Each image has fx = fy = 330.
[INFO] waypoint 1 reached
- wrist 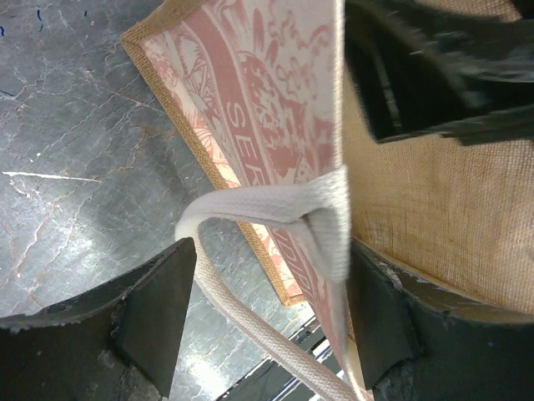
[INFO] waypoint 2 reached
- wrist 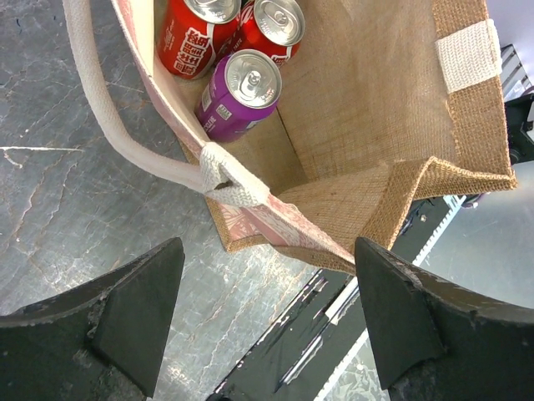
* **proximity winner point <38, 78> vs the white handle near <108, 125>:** The white handle near <108, 125>.
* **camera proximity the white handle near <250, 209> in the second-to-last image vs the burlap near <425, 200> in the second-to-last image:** The white handle.
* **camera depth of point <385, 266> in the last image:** 11 cm.
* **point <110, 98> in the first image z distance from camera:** 28 cm.
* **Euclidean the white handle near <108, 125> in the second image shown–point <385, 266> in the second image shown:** 24 cm.
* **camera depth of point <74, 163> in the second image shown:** 32 cm.
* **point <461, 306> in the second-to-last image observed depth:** 7 cm.
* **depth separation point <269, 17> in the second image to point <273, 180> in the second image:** 11 cm.
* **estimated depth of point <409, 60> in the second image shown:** 25 cm.
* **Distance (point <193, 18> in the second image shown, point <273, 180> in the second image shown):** 20 cm.
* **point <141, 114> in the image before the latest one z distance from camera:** 29 cm.
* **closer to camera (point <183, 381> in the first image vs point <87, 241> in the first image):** Point <87, 241> in the first image.
